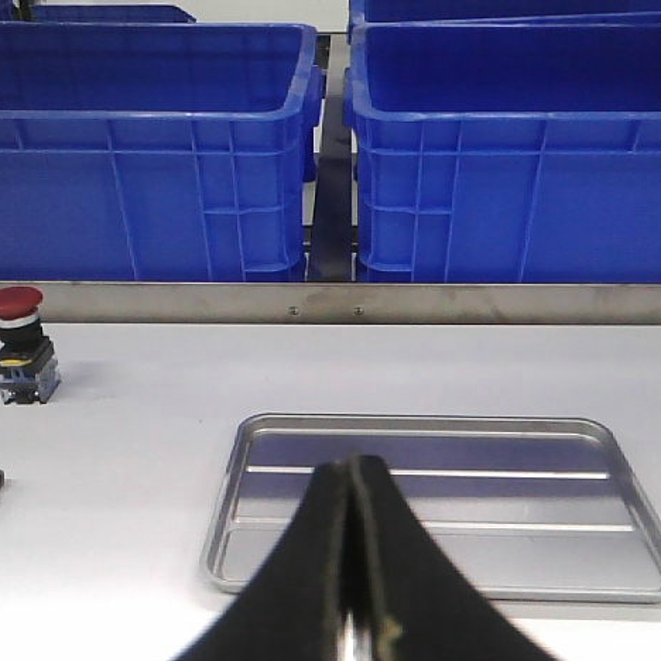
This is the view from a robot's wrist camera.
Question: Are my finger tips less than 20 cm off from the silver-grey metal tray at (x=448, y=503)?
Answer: No.

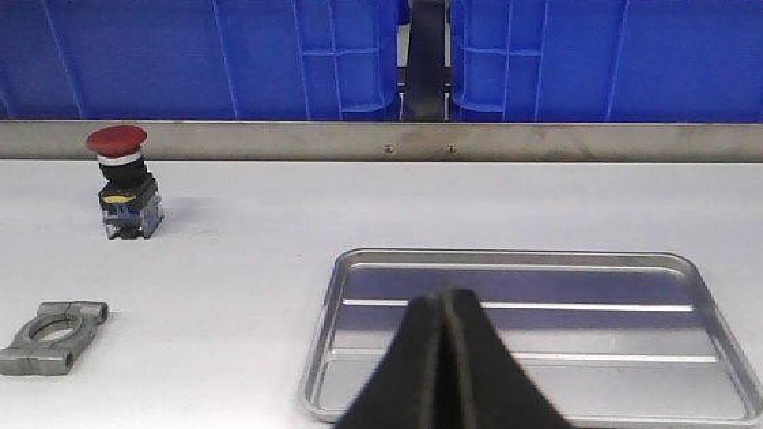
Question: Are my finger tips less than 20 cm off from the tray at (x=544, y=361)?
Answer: No.

